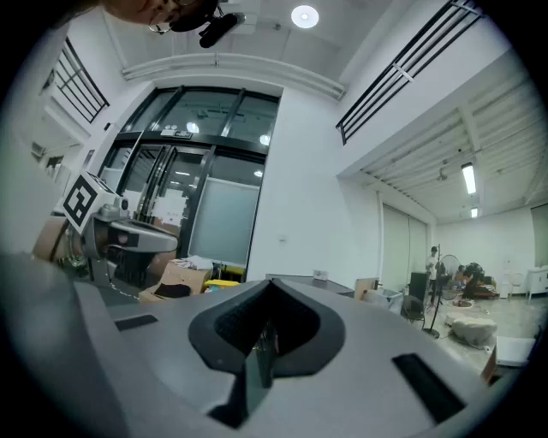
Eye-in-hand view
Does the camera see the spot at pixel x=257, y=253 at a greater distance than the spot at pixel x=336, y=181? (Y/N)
N.
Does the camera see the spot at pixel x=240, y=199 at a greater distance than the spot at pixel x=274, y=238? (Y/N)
Y.
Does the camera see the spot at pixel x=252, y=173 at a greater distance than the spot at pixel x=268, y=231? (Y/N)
Y.
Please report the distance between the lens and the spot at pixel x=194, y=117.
The camera is separated from the spot at pixel x=194, y=117 by 2.11 metres.
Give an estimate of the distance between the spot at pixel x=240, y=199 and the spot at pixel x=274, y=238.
As the crow flies, the spot at pixel x=240, y=199 to the spot at pixel x=274, y=238 is 0.85 metres.
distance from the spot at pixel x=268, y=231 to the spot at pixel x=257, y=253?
From the spot at pixel x=268, y=231 to the spot at pixel x=257, y=253 it is 0.32 metres.
